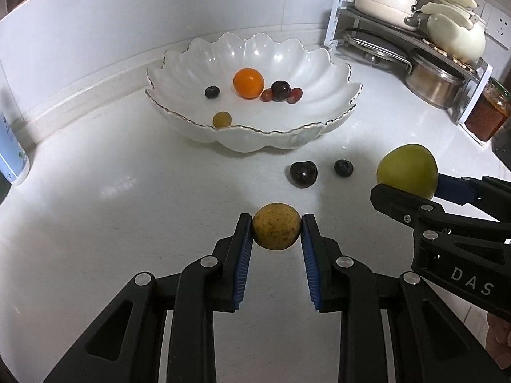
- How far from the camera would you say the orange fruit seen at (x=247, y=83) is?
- 30 centimetres
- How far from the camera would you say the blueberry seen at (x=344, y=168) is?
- 24 centimetres
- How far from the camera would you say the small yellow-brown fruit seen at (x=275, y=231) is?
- 10 centimetres
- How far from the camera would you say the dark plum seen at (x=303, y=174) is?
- 22 centimetres
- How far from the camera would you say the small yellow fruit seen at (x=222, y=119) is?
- 26 centimetres
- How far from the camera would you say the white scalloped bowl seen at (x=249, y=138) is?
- 20 centimetres
